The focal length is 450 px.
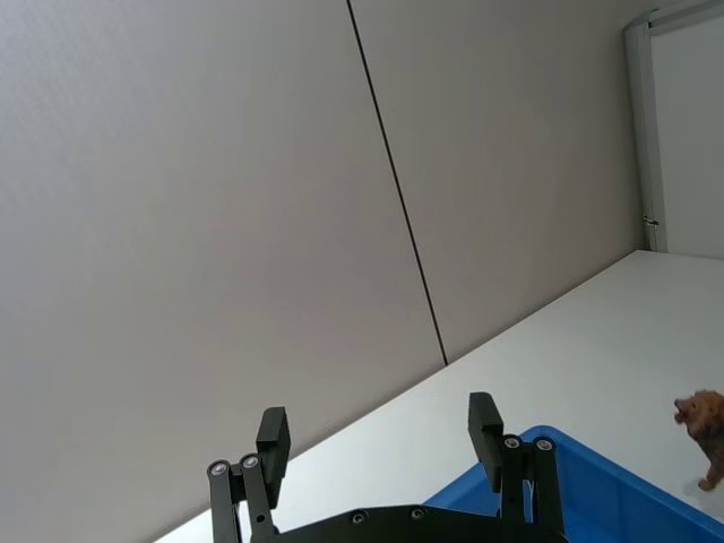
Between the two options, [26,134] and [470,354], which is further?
[470,354]

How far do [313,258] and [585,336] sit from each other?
366 mm

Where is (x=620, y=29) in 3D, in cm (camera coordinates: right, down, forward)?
(38.8, -35.5, 66.7)

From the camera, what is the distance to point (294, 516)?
43.2 centimetres

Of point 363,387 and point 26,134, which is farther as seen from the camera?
point 363,387

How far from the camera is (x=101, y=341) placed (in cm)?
41.2

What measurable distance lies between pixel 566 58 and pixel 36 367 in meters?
0.733

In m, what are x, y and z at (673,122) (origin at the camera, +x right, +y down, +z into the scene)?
(0.449, -0.206, 0.639)

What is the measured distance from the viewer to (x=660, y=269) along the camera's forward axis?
681 mm

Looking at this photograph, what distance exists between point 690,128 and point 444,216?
0.384 meters

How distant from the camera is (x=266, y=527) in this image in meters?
0.139

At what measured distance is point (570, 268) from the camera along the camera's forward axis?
2.307ft

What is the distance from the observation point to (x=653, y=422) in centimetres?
41.8

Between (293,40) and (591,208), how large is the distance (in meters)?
0.517

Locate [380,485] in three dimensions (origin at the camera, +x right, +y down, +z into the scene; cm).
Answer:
(1.7, 21.9, 44.0)

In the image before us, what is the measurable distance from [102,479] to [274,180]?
1.111 feet

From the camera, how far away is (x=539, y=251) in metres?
0.664

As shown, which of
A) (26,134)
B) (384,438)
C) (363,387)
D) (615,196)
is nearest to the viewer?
(26,134)

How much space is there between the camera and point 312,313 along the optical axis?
0.510m

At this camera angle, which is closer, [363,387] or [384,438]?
[384,438]

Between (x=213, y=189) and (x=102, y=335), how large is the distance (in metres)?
0.171

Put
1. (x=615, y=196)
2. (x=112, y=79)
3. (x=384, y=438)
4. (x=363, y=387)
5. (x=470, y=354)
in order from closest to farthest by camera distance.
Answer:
(x=112, y=79) < (x=384, y=438) < (x=363, y=387) < (x=470, y=354) < (x=615, y=196)

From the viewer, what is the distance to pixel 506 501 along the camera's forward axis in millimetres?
140
